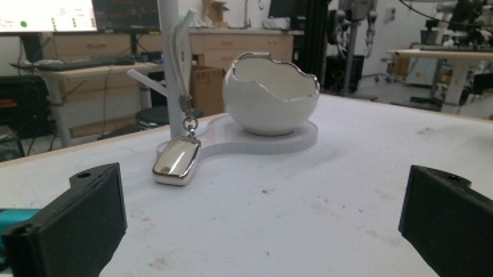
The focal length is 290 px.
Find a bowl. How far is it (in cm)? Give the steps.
Location: (271, 115)
Edge pixels: (224, 78), (310, 114)
Size in pixels = √((310 - 224)² + (114 - 78)²) = 93 px
Physical size ≈ 12.5 cm
Depth = focal length × physical size / size in pixels = 290 × 12.5 / 93 = 39.0 cm
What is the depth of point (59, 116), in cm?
163.2
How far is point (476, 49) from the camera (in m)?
1.542
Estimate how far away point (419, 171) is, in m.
0.086
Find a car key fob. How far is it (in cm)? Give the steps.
Location: (173, 168)
Edge pixels: (160, 155), (194, 165)
Size in pixels = √((194 - 160)² + (165 - 155)²) = 35 px
Physical size ≈ 3.9 cm
Depth = focal length × physical size / size in pixels = 290 × 3.9 / 35 = 32.3 cm
